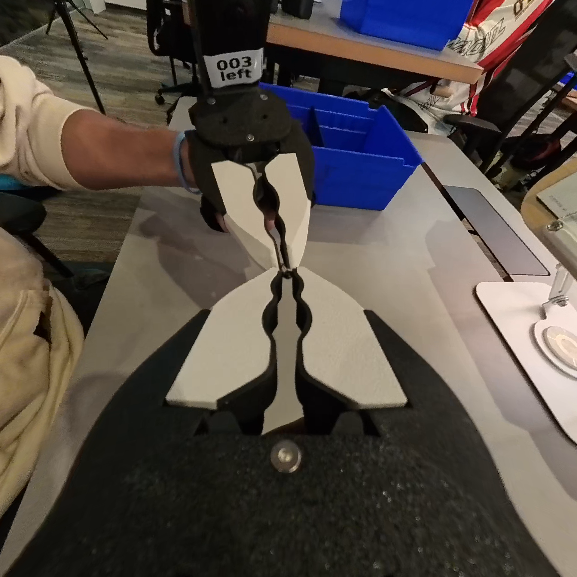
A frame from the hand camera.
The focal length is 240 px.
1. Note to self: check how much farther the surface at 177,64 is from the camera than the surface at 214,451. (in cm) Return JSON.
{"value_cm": 255.4}
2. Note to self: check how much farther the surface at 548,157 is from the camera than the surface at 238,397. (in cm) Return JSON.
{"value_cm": 196.7}
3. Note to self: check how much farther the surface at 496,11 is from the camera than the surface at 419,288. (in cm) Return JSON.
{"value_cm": 36.6}
